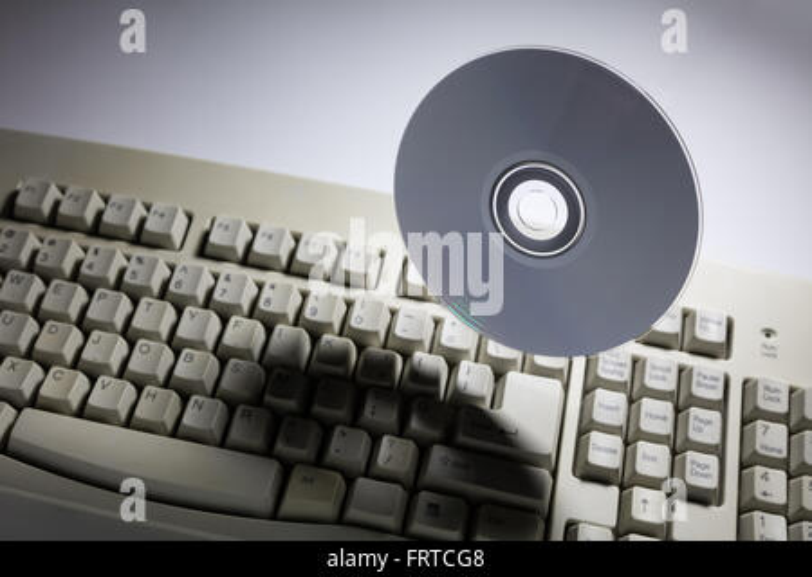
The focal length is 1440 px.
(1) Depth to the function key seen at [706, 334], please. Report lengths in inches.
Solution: Estimated at 22.5 inches.
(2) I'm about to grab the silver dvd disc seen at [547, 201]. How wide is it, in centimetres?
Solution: About 11.8 centimetres, judging by the image.
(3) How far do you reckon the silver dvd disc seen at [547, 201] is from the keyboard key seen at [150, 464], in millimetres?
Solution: Just about 180 millimetres.
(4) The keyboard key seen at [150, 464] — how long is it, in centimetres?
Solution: 10.3 centimetres end to end.
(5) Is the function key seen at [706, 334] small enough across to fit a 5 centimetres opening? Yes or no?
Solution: yes
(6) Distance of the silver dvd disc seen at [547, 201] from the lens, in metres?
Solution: Close to 0.538 metres.
